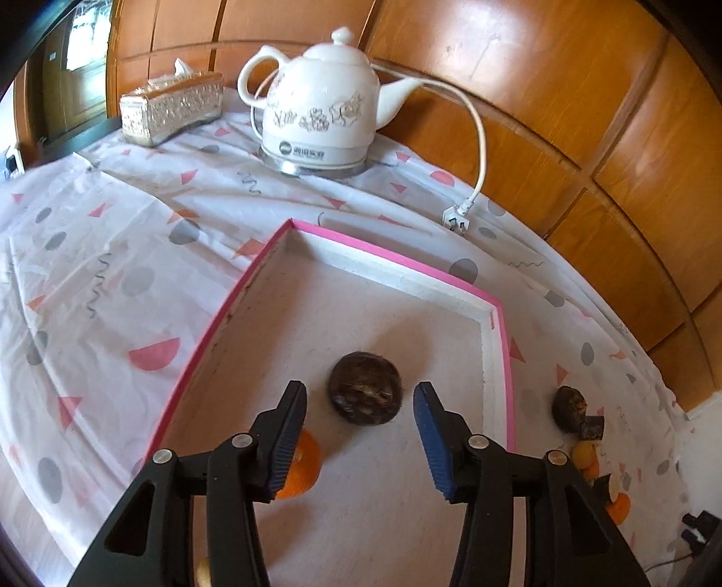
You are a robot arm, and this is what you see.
> How far off is the point at x=338, y=282 from the point at x=379, y=420?
a. 1.2 cm b. 5.3 cm c. 11.2 cm d. 2.5 cm
c
> How far off is the point at x=272, y=225 from the point at x=152, y=392?
a. 8.1 cm b. 3.9 cm c. 17.2 cm
c
> How far off is the point at x=483, y=271 from the point at x=233, y=226?
a. 83.4 cm b. 55.5 cm c. 36.9 cm d. 24.5 cm
d
> I'd like the distance from the camera to the point at x=233, y=226.
a. 49.0 cm b. 107.6 cm c. 22.3 cm
c
> The point at x=228, y=384: more than 6 cm from the lens or not?
a. No b. Yes
b
> Can you see whether the point at x=483, y=271 or the point at x=379, y=420 is farther from the camera?
a. the point at x=483, y=271 b. the point at x=379, y=420
a
> Of the point at x=152, y=392 and the point at x=272, y=225, which has the smaller depth?
a. the point at x=272, y=225 b. the point at x=152, y=392
b
